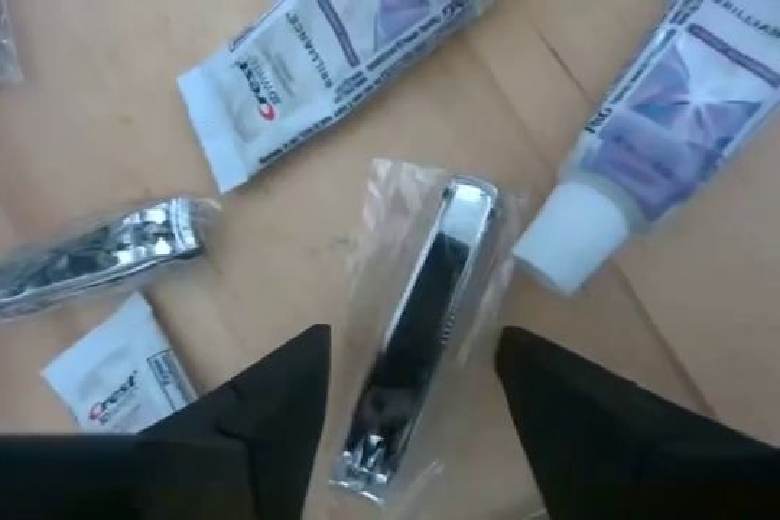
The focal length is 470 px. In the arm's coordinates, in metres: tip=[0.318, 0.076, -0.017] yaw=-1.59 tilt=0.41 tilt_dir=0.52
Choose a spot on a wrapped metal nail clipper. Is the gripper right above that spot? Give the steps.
Wrapped metal nail clipper: at (422, 312)
Where the gripper would land: (428, 342)
Gap right in the picture ≈ 0.000 m
Gap up in the picture ≈ 0.007 m
Picture right, in the arm's axes = (cos(yaw), sin(yaw)) = (cos(-1.59), sin(-1.59)) = (-0.019, -1.000)
Picture up, in the arm's axes = (-sin(yaw), cos(yaw)) = (1.000, -0.019)
Move = gap right × picture right + gap up × picture up = 0.000 × (-0.019, -1.000) + 0.007 × (1.000, -0.019) = (0.007, 0.000) m
Target = tip + move = (0.318, 0.076) + (0.007, 0.000) = (0.325, 0.076) m
Length of the move = √(0.007² + 0.000²) = 0.007 m
Lined up (within 0.02 m)? 0.007 < 0.02, so yes
